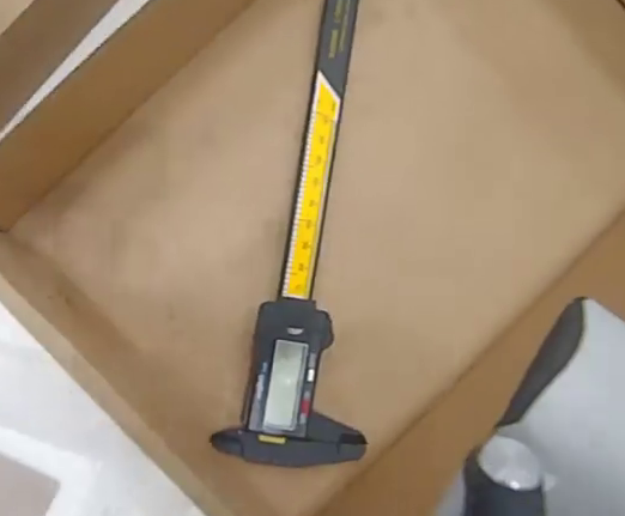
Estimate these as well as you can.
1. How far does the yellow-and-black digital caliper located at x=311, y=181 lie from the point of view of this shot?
That's 276 mm.
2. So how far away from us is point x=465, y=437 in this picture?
250 mm.
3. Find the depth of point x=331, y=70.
Maybe 282 mm.
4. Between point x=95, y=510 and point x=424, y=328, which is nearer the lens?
That's point x=95, y=510.
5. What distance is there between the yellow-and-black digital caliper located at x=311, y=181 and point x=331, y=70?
I'd say 53 mm.
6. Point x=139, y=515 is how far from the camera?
Its depth is about 253 mm.
